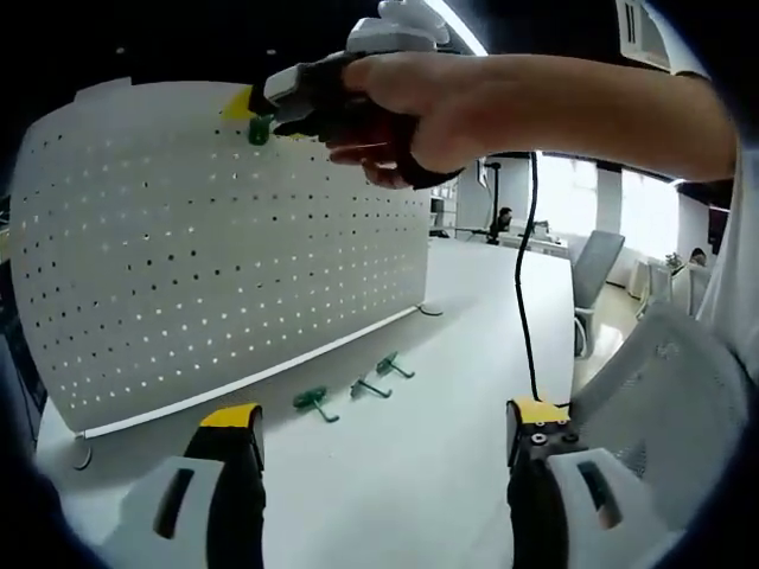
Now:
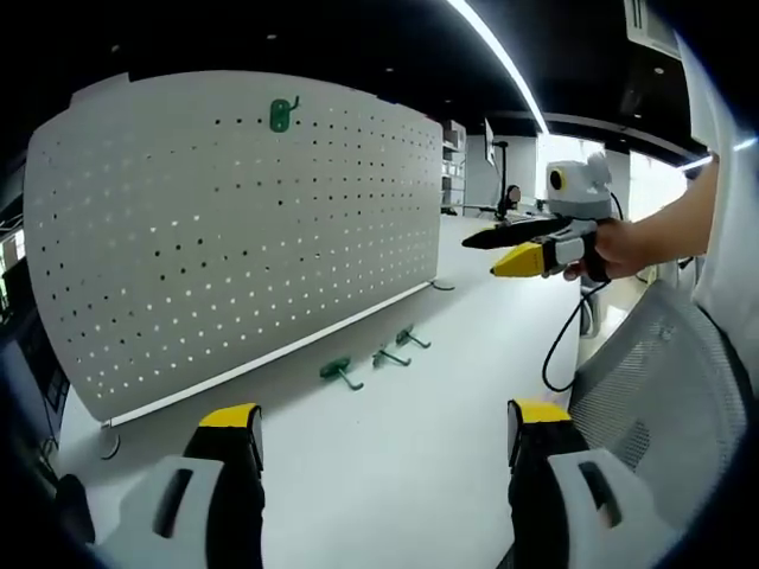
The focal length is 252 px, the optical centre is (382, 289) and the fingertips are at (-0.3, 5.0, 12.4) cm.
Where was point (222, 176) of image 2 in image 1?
[219, 187]
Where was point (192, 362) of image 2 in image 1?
[180, 376]
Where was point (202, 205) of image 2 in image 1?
[197, 215]
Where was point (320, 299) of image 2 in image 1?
[313, 319]
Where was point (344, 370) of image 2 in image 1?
[319, 401]
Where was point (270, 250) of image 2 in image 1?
[264, 267]
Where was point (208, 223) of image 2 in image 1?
[202, 234]
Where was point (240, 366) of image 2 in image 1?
[222, 387]
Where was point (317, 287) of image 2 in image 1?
[309, 306]
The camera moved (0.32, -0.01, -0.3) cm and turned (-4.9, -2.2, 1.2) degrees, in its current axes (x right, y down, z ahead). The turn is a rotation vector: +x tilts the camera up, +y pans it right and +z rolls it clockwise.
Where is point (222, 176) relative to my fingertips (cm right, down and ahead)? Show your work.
Match in image 1: (219, 187)
Lens distortion: too large to triangulate
Depth ≈ 20.7 cm
Right of the camera ≈ -17.1 cm
Down from the camera ≈ -12.1 cm
Offset = (right, down, depth) − fingertips = (-17.1, -12.1, 20.7) − (-0.3, 5.0, 12.4) = (-16.8, -17.1, 8.3) cm
Between the fingers? no
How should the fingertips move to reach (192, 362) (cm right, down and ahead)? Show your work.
Match in image 1: (180, 376)
Lens distortion: too large to triangulate
Depth ≈ 23.0 cm
Right of the camera ≈ -23.0 cm
Down from the camera ≈ 8.7 cm
Offset = (right, down, depth) − fingertips = (-23.0, 8.7, 23.0) − (-0.3, 5.0, 12.4) = (-22.7, 3.7, 10.6) cm
Between the fingers? no
